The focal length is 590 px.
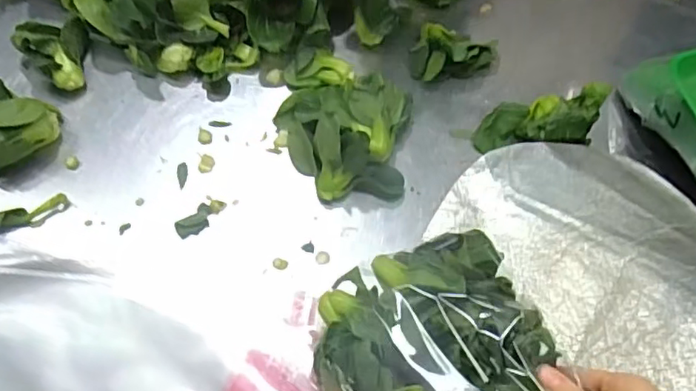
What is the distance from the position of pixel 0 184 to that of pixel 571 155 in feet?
1.784

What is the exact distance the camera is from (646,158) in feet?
1.988

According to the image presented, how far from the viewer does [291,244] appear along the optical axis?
542mm

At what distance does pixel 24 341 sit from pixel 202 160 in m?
0.221

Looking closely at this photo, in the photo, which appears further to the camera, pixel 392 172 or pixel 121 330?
pixel 392 172

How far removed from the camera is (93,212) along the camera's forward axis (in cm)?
55.2

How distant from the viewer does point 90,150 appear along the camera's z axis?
587 mm

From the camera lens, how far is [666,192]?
505 mm

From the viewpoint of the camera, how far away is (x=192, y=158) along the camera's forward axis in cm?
58.3

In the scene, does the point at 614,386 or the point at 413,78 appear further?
the point at 413,78

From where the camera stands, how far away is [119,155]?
1.923 ft

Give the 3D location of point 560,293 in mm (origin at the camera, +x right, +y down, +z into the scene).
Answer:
(189, 87, 520)

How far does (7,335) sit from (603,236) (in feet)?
1.715

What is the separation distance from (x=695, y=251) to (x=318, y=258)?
0.328 metres

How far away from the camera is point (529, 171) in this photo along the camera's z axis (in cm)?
55.0

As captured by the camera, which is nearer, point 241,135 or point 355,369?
point 355,369

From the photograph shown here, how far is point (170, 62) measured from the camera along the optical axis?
0.613 metres

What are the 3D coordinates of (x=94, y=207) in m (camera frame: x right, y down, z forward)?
(-0.240, 0.012, 0.556)

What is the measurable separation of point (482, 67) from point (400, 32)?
0.105 meters

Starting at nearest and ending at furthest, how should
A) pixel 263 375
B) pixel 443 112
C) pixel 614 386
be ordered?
pixel 614 386 → pixel 263 375 → pixel 443 112

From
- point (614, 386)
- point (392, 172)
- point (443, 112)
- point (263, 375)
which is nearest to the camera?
point (614, 386)

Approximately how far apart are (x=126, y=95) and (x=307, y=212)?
0.240 meters

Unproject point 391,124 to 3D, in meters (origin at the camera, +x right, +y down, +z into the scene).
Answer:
(0.043, -0.071, 0.583)
